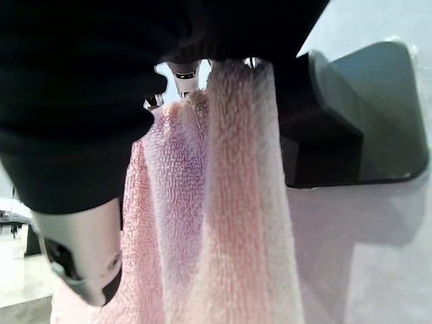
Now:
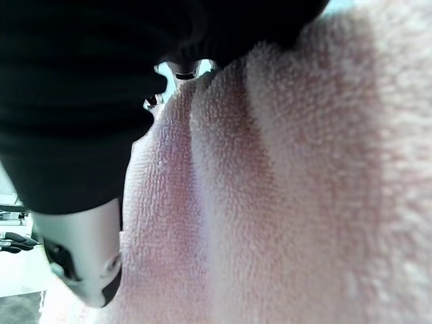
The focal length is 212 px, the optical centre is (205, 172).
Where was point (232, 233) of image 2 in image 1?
[170, 242]
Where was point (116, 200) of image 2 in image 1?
on the gripper
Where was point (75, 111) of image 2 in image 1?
on the gripper
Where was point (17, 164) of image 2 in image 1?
on the gripper
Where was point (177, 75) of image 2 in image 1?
on the gripper
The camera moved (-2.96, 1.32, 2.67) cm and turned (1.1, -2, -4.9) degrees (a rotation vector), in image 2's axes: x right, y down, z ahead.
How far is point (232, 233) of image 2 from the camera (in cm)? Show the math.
Match in image 1: (170, 242)
Lens distortion: small
Corrected for the turn = (170, 242) rotated by (-1.1, 2, 4.9) degrees = (171, 243)
Shift in x = 171 − 232 = -61 px
Pixels from centre = 171 − 205 = -34 px
Depth = (focal length × move right − pixels from centre × move ahead) ÷ shift = (212 × (-2.96) − (-34) × 2.67) ÷ (-61) = (-627.52 − (-90.78)) ÷ (-61) = -536.74 ÷ (-61) = 8.8 cm
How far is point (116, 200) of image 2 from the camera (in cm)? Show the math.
Match in image 1: it moves with the camera, so can't triangulate
Depth ≈ 8.4 cm
